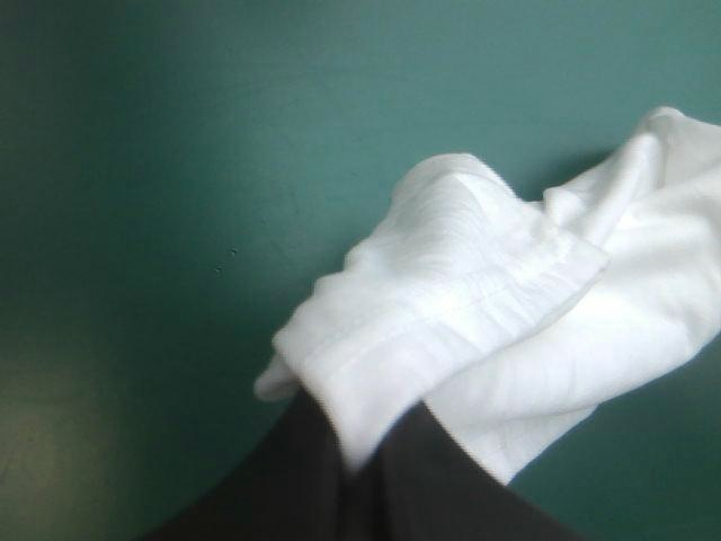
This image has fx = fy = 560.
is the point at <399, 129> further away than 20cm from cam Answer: Yes
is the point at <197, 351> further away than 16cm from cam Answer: Yes
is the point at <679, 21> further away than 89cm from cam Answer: No
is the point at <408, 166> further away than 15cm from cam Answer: Yes
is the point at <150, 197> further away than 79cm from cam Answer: No
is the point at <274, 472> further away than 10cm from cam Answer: No
